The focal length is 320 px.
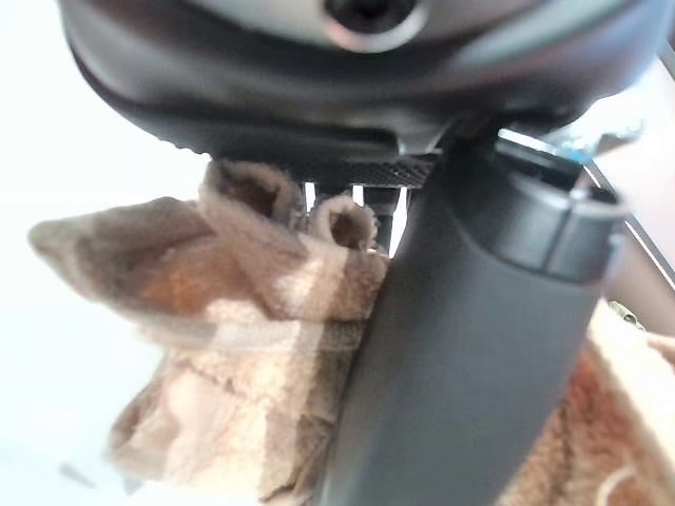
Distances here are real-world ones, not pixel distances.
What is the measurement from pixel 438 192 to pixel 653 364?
0.214ft

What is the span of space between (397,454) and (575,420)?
46 millimetres

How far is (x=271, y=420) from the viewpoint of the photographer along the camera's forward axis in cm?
7.9

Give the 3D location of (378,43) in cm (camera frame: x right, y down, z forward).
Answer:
(0.3, -3.0, 4.4)

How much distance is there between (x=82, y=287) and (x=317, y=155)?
2.28 inches

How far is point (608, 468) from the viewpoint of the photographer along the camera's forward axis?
0.08 m

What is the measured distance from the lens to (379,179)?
8.0 centimetres

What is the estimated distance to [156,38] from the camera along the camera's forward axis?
4.4cm

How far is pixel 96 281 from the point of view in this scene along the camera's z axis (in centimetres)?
7.0

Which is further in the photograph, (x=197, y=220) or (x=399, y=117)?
(x=197, y=220)

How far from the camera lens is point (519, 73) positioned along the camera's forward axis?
0.04 metres

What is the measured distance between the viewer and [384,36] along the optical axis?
4.3 centimetres

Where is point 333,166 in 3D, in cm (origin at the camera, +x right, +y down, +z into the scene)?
(-0.5, -2.2, 7.2)

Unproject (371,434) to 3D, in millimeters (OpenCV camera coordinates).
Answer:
(3, 34, 64)

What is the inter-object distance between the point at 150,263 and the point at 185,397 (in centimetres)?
3.3

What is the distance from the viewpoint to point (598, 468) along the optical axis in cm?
7.6

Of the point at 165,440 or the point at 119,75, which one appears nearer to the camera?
the point at 119,75

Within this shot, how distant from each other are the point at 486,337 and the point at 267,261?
47 millimetres

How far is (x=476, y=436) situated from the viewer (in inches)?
2.30

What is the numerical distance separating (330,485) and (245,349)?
0.04 metres
